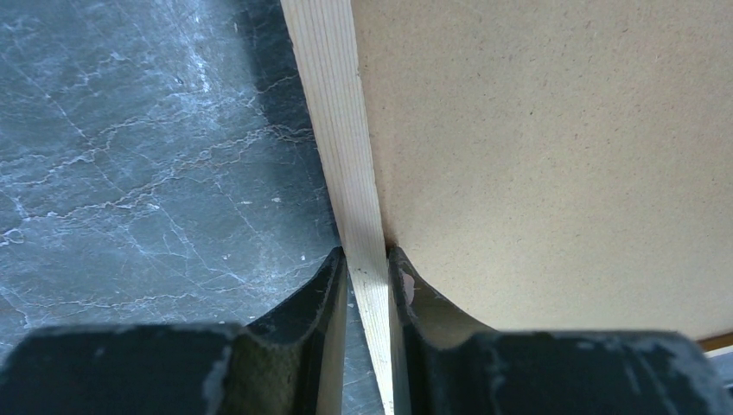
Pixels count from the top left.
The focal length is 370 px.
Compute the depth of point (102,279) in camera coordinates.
141 millimetres

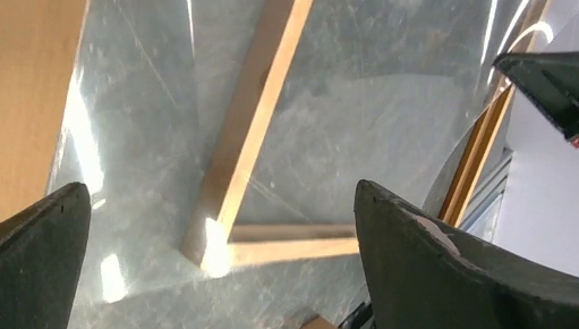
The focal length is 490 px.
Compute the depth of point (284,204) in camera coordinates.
357 millimetres

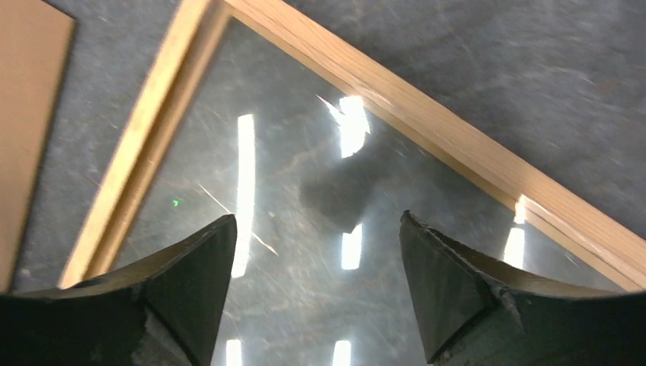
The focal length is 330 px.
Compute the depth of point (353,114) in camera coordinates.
171 millimetres

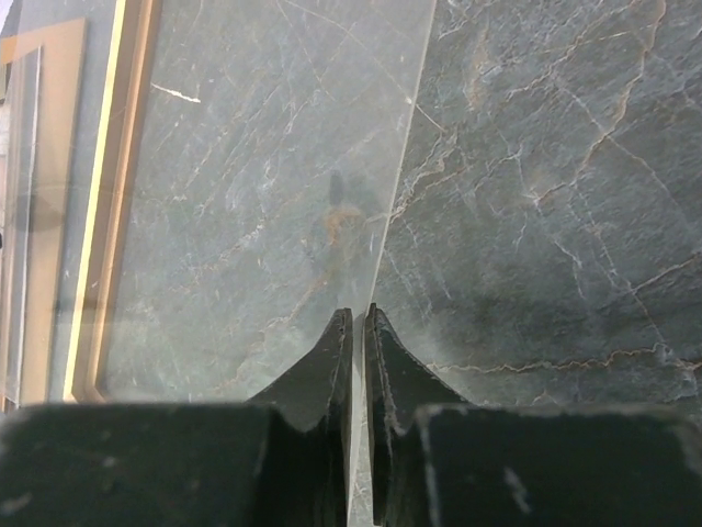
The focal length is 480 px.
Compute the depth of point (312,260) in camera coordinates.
202 millimetres

